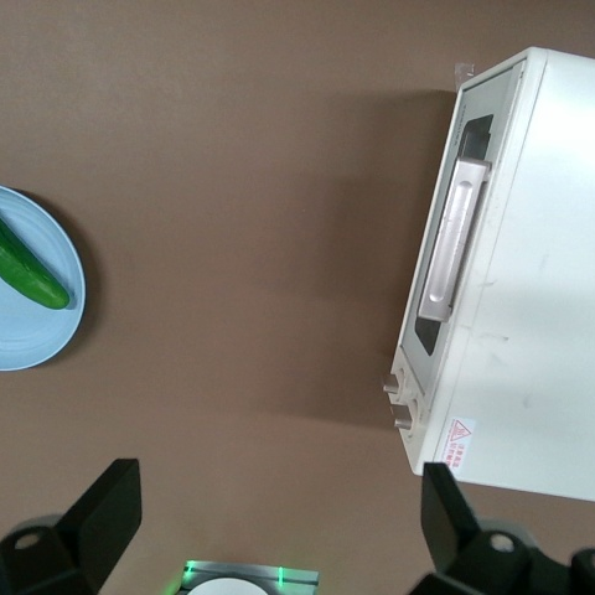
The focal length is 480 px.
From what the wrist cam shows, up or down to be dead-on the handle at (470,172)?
up
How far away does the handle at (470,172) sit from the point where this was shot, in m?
0.371
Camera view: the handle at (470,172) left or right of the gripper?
right
